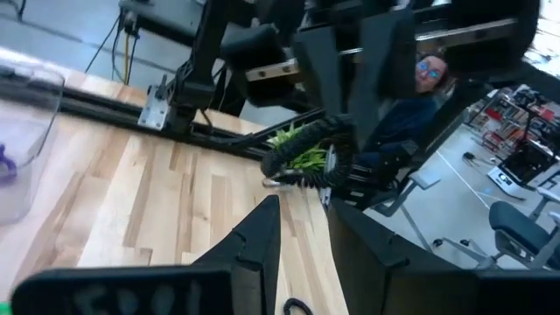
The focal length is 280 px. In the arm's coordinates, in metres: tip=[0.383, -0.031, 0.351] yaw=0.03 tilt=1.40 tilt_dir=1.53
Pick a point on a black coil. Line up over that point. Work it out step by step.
Black coil: pixel (329, 130)
Spot straight below the gripper: below the image
Offset right in the image ≈ 0.003 m
Offset up in the image ≈ 0.034 m
Image right, in the arm's axes = (cos(yaw), sin(yaw)) = (cos(0.03), sin(0.03)) = (1.000, 0.030)
Image up, in the arm's axes = (-sin(yaw), cos(yaw)) = (-0.030, 1.000)
Move = offset right × image right + offset up × image up = 0.003 × (1.000, 0.030) + 0.034 × (-0.030, 1.000) = (0.002, 0.034) m
Goal = tip + move = (0.383, -0.031) + (0.002, 0.034) = (0.385, 0.003) m
Distance to move = √(0.002² + 0.034²) = 0.034 m
Already lined up (within 0.02 m)? 0.034 ≥ 0.02, so no
